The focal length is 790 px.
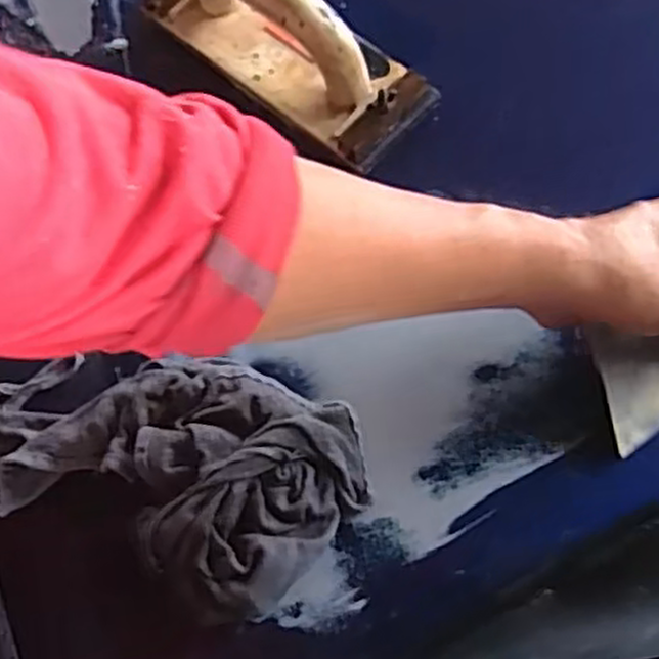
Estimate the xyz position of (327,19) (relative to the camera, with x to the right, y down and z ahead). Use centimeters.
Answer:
(-0.1, -19.8, 53.6)

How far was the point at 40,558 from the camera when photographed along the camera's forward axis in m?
0.497

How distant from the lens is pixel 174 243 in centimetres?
30.2

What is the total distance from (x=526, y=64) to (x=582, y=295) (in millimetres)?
263

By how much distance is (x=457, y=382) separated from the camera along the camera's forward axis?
506 mm

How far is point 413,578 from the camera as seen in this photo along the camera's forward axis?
18.04 inches

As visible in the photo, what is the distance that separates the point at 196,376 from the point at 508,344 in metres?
0.201

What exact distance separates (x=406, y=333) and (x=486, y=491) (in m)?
0.115

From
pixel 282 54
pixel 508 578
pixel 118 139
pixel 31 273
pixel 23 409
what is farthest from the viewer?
pixel 282 54

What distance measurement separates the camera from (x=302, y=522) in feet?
1.496

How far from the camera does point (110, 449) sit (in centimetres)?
47.7

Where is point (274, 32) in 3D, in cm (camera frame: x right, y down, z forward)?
(-4.1, -21.9, 61.6)

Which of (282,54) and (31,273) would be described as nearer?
(31,273)

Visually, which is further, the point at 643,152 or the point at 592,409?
the point at 643,152

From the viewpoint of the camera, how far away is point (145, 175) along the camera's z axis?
0.292m

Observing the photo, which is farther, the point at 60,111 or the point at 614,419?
the point at 614,419

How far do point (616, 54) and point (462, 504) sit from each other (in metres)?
0.358

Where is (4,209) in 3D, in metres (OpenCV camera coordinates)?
(-0.097, -0.035, 0.241)

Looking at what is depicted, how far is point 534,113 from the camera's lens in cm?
59.3

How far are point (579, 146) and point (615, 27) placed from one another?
106mm

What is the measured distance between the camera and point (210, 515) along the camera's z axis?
17.20 inches

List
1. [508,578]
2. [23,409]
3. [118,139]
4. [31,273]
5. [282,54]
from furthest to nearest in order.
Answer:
[282,54] → [23,409] → [508,578] → [118,139] → [31,273]

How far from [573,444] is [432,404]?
9.1cm
